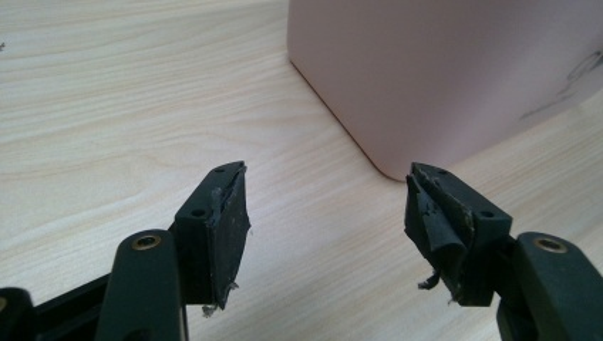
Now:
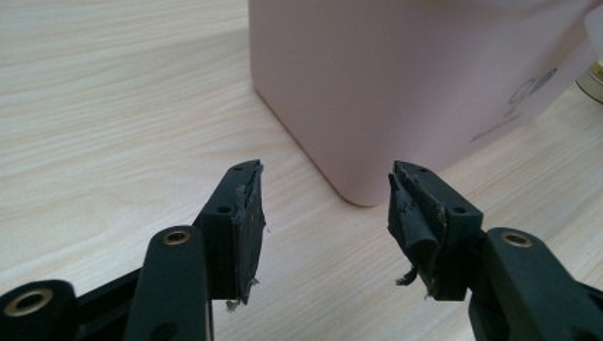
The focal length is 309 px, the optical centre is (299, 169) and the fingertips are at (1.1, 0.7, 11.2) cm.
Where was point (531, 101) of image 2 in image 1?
[589, 79]
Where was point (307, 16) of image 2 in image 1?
out of view
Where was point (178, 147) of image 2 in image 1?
[213, 113]
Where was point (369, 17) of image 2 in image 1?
out of view
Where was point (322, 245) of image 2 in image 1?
[359, 217]
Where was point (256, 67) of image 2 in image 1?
[292, 40]
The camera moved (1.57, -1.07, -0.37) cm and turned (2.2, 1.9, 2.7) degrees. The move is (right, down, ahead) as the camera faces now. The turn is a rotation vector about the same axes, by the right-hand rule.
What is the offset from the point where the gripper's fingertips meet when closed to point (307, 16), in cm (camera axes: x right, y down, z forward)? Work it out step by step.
In image 1: out of view, so can't triangulate
Estimated depth: about 14.3 cm
Right of the camera = (x - centre x) * depth / focal length = (307 - 299) * 14.3 / 309 = 0.4 cm
Down from the camera = (y - centre y) * depth / focal length = (16 - 169) * 14.3 / 309 = -7.1 cm
Offset = (right, down, depth) - fingertips = (0.4, -7.1, 14.3) - (1.1, 0.7, 11.2) = (-0.7, -7.8, 3.1) cm
Between the fingers? no
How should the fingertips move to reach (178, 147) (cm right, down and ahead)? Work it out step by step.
In image 1: (213, 113)
Lens distortion: small
Corrected for the turn = (213, 113) rotated by (-2.2, -1.9, -2.7) degrees = (200, 129)
Shift in x = 200 - 178 = 22 px
Pixels from centre = 200 - 299 = -99 px
Depth = (focal length * move right - pixels from centre * move ahead) / shift = (309 * 1.57 - (-99) * (-0.37)) / 22 = (485.13 - 36.63) / 22 = 448.5 / 22 = 20.4 cm
Right of the camera = (x - centre x) * depth / focal length = (178 - 299) * 20.4 / 309 = -8.0 cm
Down from the camera = (y - centre y) * depth / focal length = (147 - 169) * 20.4 / 309 = -1.5 cm
Offset = (right, down, depth) - fingertips = (-8.0, -1.5, 20.4) - (1.1, 0.7, 11.2) = (-9.1, -2.2, 9.2) cm
Between the fingers? no
